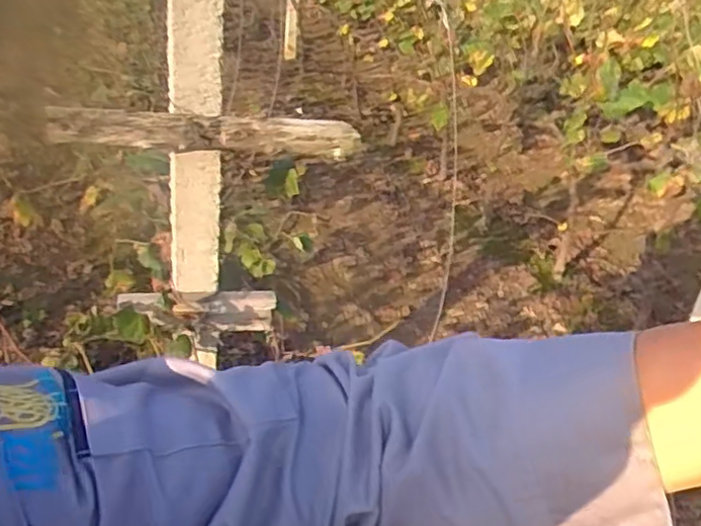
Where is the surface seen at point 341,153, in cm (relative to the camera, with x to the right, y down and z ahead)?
(-1.8, -21.7, 130.1)

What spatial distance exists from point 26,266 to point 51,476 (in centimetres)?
213.8

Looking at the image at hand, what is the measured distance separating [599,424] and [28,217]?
124.3cm

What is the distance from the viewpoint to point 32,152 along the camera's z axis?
2.534 m

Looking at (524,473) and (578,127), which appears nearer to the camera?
(524,473)

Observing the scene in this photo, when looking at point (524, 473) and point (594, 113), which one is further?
point (594, 113)

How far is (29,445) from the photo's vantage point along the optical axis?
0.867ft

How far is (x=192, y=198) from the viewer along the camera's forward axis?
1.283 m

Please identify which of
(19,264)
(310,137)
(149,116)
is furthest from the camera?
(19,264)

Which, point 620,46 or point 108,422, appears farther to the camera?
point 620,46

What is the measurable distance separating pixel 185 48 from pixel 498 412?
3.243ft

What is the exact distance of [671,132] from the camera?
247.0 centimetres

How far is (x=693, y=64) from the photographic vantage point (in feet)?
7.683

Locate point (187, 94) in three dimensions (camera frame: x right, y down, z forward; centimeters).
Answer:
(-28.6, -29.5, 115.3)

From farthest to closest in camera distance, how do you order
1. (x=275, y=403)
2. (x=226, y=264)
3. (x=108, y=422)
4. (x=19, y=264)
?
(x=19, y=264), (x=226, y=264), (x=275, y=403), (x=108, y=422)

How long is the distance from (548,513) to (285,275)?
2.667 meters

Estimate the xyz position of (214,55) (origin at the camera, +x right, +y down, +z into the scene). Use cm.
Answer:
(-23.4, -35.8, 113.2)

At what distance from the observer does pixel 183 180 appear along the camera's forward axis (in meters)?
1.255

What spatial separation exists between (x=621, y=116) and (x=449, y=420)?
8.161 feet

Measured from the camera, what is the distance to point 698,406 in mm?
255

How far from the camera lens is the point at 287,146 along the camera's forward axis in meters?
1.249

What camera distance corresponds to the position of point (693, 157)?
2150mm

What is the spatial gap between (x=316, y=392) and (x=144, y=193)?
1.233 metres
